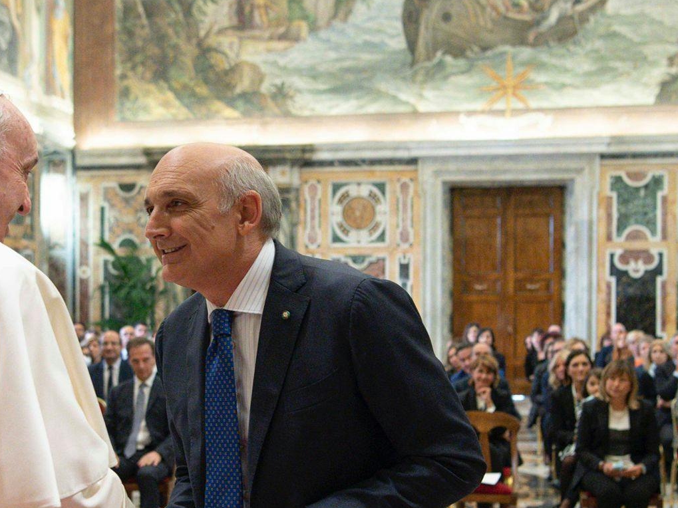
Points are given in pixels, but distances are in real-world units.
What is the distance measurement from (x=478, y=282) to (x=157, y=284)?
16.4 ft

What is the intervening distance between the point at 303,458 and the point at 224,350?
0.29 meters

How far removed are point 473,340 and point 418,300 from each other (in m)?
3.75

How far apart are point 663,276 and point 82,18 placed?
9.81 meters

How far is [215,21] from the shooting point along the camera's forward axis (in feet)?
58.5

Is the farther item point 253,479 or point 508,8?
point 508,8

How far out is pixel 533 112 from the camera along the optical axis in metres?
17.3

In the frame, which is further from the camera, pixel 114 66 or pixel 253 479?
pixel 114 66

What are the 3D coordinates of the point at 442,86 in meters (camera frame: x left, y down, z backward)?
(-1.56, -2.55, -17.55)

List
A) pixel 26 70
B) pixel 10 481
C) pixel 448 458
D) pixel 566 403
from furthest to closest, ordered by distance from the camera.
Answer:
pixel 26 70 → pixel 566 403 → pixel 448 458 → pixel 10 481

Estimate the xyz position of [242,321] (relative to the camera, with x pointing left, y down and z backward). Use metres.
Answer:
(0.20, 0.14, -2.29)

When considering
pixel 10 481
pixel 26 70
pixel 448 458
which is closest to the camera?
pixel 10 481

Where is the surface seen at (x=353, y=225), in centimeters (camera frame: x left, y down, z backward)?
(-21, -44, -1738)

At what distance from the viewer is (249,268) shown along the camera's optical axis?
89.8 inches

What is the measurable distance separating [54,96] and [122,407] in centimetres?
1016

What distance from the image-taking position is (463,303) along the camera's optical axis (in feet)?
58.4

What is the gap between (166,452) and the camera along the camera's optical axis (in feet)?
24.6

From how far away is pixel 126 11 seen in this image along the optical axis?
58.7ft

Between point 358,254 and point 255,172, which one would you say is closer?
point 255,172

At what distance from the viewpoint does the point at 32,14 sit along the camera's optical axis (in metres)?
16.3

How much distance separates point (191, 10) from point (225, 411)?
16.3 metres

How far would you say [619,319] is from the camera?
17.0 meters

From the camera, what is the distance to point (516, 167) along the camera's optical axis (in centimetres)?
1714
